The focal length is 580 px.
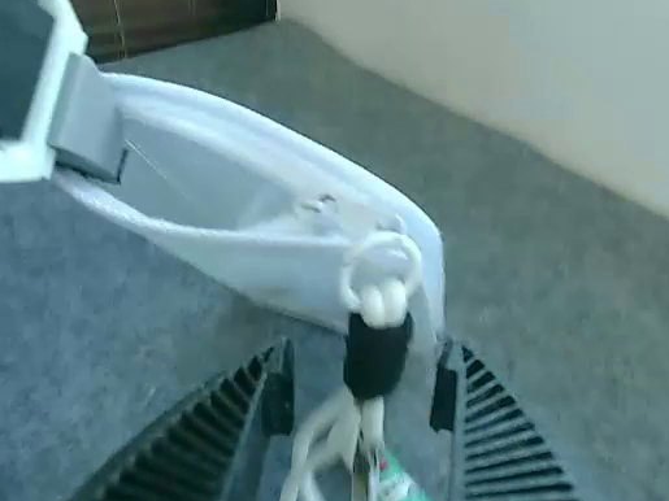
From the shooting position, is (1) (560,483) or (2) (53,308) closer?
(1) (560,483)

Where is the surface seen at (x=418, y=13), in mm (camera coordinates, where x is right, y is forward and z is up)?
(80, 553, 224)

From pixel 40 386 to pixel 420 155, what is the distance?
13.46 inches

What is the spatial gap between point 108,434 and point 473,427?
0.246 m

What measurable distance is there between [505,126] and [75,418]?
42.1 cm

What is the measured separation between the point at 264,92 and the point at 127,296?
29.4cm

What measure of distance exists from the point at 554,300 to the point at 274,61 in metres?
0.409

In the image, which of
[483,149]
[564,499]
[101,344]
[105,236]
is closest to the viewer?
[564,499]

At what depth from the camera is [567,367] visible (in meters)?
0.340

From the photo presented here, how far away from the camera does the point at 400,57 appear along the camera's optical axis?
1.950 ft

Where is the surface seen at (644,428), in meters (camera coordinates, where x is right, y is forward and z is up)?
(0.165, 0.312, -0.095)

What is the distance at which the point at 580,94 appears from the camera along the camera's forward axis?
469 millimetres

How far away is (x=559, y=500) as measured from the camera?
83mm

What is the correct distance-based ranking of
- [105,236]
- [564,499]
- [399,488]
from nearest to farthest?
[564,499] < [399,488] < [105,236]

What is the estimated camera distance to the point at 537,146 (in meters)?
0.518

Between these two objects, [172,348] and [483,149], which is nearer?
[172,348]

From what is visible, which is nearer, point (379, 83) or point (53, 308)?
point (53, 308)

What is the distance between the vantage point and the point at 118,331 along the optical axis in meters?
0.344

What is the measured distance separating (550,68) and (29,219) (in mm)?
416

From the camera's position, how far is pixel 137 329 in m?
0.345

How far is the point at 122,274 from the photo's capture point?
379mm

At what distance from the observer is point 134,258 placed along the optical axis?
1.279 ft

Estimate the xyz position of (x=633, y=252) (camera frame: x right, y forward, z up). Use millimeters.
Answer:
(217, 426, -1)
